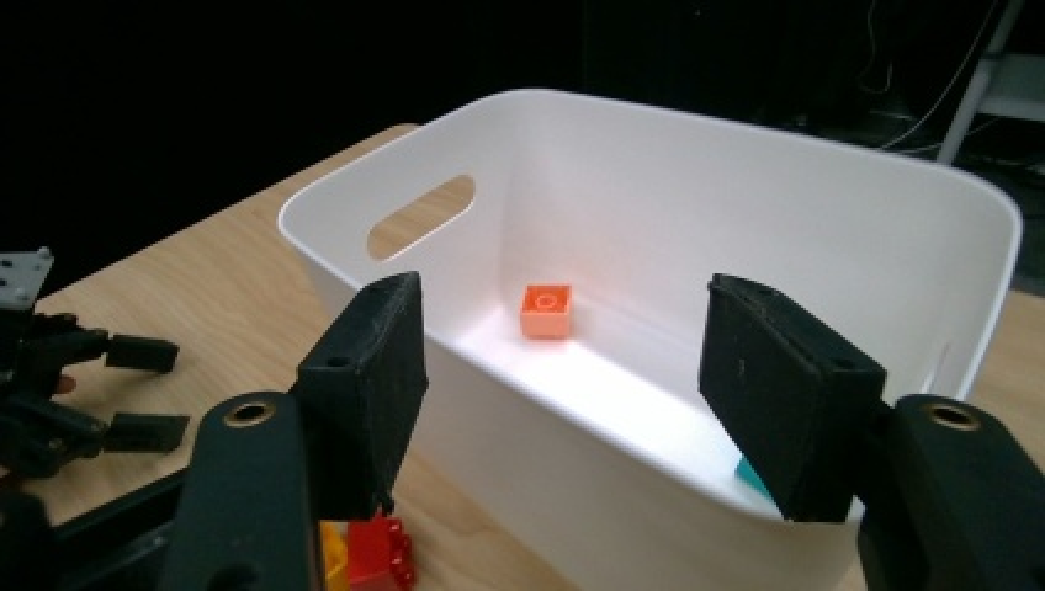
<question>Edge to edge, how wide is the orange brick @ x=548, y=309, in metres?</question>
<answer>Approximately 0.032 metres</answer>
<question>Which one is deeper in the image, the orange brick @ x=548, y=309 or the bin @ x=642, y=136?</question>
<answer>The orange brick</answer>
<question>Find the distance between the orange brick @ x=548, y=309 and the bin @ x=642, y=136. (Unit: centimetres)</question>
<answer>Approximately 12.2 centimetres</answer>
